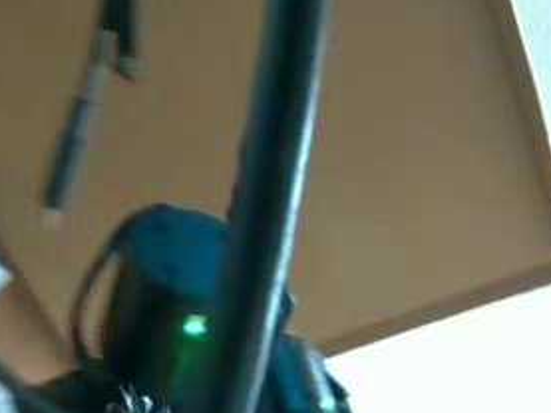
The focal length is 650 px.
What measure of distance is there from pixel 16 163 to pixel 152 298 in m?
0.767

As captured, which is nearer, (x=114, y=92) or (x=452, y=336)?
(x=114, y=92)

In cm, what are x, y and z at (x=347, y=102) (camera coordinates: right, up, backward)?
(9.4, 14.5, -93.6)

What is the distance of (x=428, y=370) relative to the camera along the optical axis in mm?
2933

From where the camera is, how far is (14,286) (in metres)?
0.920

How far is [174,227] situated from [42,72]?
0.712 meters

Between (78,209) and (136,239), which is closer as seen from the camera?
(136,239)

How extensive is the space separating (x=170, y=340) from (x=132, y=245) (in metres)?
0.039

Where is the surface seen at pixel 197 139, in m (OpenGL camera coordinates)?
(-0.114, 0.096, -0.934)

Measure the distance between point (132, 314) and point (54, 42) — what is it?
0.733 metres

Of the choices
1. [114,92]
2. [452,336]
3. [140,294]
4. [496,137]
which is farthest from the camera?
[452,336]

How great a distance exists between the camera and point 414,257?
3.389 feet

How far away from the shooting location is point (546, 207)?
1.024m

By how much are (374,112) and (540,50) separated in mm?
1883

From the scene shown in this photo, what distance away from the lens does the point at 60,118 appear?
0.902m

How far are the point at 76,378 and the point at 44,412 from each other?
0.096 feet

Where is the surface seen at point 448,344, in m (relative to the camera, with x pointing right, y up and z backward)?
(0.717, -0.591, -2.917)

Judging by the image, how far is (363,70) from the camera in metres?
0.923

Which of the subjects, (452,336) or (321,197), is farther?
(452,336)

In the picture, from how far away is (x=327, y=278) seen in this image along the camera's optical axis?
1034mm

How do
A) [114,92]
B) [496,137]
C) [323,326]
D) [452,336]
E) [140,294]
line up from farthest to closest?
[452,336], [323,326], [496,137], [114,92], [140,294]

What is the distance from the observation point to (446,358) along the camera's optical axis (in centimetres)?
293.0

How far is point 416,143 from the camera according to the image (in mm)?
968
